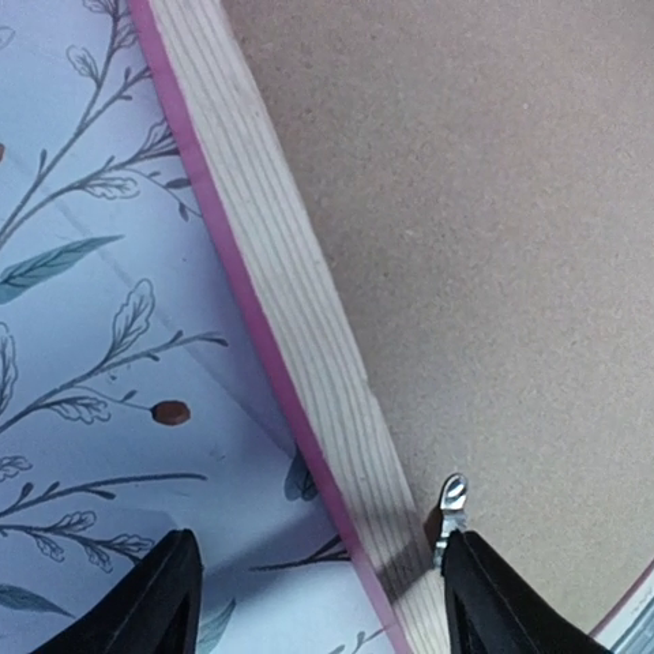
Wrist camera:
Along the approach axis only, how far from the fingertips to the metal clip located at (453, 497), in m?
0.021 metres

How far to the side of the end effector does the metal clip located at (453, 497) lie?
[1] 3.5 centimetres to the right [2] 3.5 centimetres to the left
1

